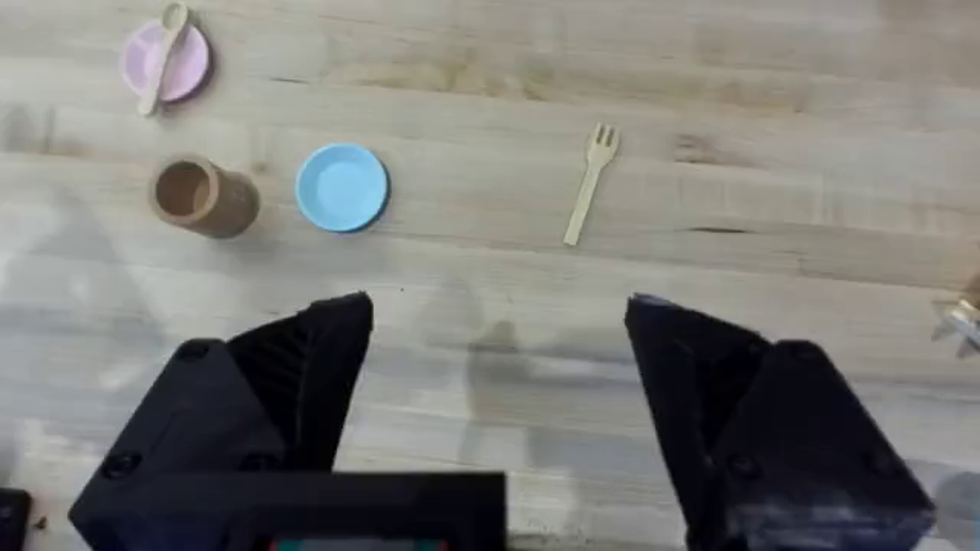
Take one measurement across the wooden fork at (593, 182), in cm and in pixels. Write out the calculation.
Actual size ≈ 10.7 cm
Edges: (577, 243), (608, 126)
Size in pixels = √((608 − 577)² + (243 − 126)²) = 121 px
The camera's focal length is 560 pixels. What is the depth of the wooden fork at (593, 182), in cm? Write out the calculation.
Depth = focal length × actual size / size in pixels = 560 × 10.7 / 121 = 49.5 cm
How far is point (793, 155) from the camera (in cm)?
48.6
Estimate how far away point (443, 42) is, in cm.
50.8
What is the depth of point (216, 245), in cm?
48.9
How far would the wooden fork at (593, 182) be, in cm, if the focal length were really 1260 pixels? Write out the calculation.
Depth = focal length × actual size / size in pixels = 1260 × 10.7 / 121 = 111.4 cm
